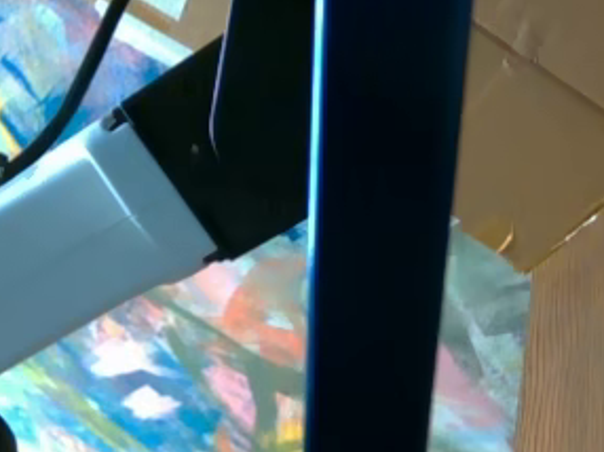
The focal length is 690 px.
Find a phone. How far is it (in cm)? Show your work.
Location: (379, 212)
Endpoints: (311, 267), (444, 277)
Size in the image = √((444 − 311)² + (277 − 267)²) = 133 px
True size ≈ 1.1 cm
Distance = focal length × true size / size in the image = 690 × 1.1 / 133 = 5.7 cm
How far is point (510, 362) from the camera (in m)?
0.948
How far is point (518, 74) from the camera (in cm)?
64.8
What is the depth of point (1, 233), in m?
0.226
